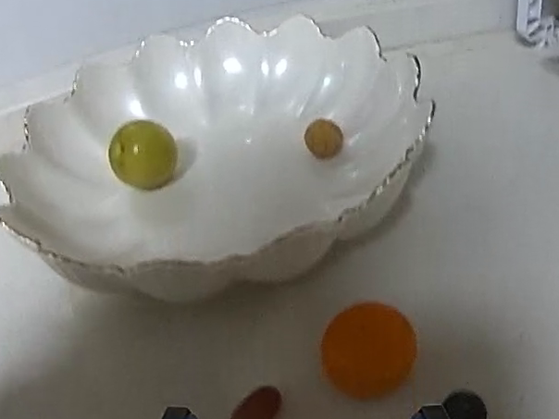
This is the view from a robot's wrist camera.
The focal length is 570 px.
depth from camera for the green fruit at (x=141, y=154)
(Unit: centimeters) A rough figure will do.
roughly 36 centimeters
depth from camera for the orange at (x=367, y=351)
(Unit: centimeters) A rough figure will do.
roughly 26 centimeters
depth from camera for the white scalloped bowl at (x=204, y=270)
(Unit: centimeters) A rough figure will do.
roughly 26 centimeters
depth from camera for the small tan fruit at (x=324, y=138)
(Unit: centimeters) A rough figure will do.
roughly 38 centimeters
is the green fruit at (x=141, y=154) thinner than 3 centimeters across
no
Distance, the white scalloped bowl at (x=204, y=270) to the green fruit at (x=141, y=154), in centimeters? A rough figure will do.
roughly 15 centimeters
